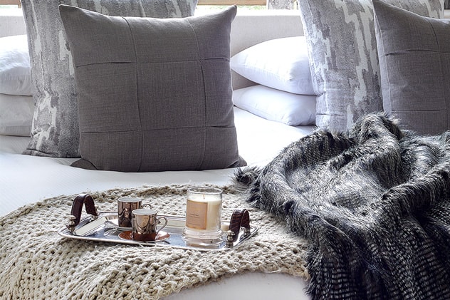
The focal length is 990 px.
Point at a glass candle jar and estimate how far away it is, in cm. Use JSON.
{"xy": [203, 216], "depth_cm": 190.3}
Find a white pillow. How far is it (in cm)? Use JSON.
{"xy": [277, 65], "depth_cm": 310.9}
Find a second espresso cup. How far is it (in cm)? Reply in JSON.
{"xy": [147, 224], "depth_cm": 191.1}
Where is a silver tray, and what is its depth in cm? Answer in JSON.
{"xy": [171, 229], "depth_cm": 199.7}
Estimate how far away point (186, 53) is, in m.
2.542
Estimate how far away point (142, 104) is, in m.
2.467
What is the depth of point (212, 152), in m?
2.534
